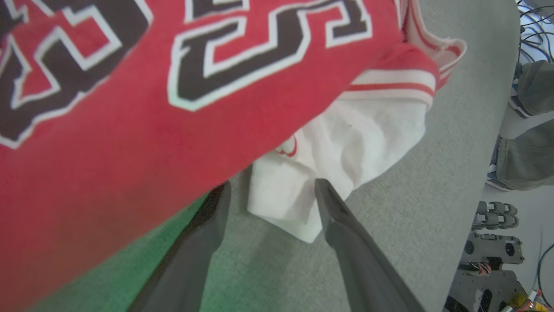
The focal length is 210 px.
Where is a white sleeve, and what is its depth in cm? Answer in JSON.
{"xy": [358, 138], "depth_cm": 9.9}
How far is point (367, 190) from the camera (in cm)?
12.4
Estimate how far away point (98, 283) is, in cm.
8.5
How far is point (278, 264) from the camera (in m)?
0.103
